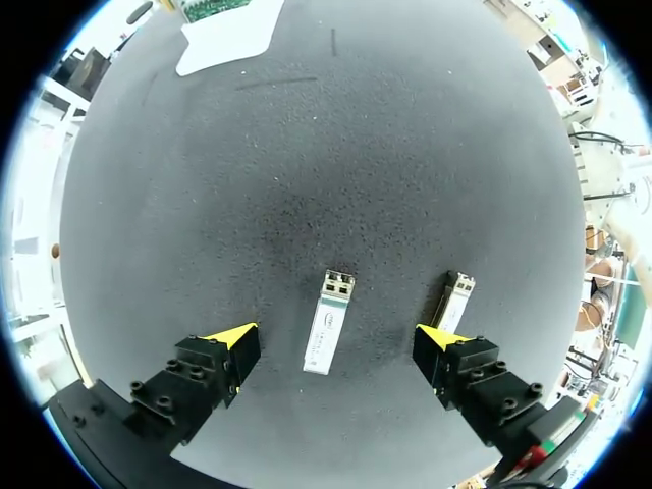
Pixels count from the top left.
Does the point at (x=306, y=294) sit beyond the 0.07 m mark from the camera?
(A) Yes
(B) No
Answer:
A
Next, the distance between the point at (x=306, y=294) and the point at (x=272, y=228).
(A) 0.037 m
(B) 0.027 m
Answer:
A
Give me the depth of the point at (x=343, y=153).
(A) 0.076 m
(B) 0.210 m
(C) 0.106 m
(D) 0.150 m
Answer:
C
